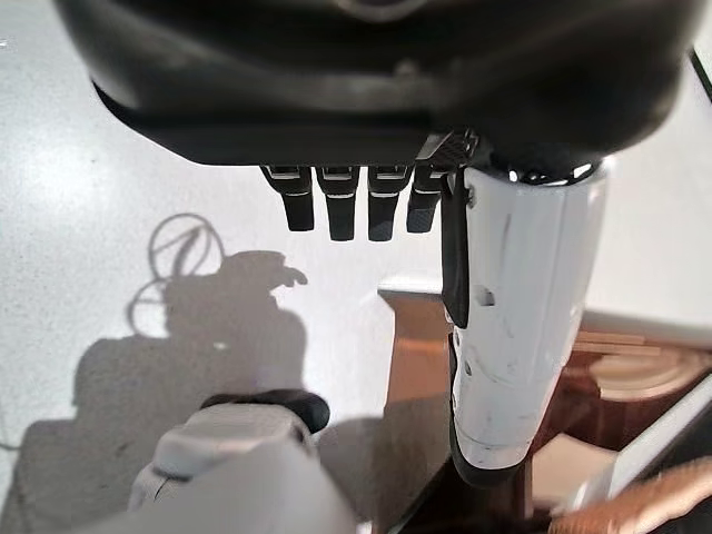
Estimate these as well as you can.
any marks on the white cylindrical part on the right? Yes, it has dark scuffs and scratches along its white surface.
For this image, determine the depth of point column 70, row 67. I need it in inches. Answer in JSON. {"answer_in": 20.4}
Depth of point column 402, row 382 from the viewer? I need it in inches. Answer in JSON. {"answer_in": 23.6}
Looking at this photo, what's the depth of point column 106, row 393? I need it in inches. Answer in JSON. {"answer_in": 17.9}
does the point at column 417, row 356 sit closer to the lens than point column 110, row 357 does
Answer in JSON. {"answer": false}
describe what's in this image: A wrist camera view looks past a black robot hand and a white arm-like part toward a pale speckled floor with a dark shadow on it and reddish-brown furniture at the lower right.
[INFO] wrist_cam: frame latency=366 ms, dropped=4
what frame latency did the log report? 366 ms
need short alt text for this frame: Black robot fingers and a scuffed white robot part above a pale floor with a shadow.
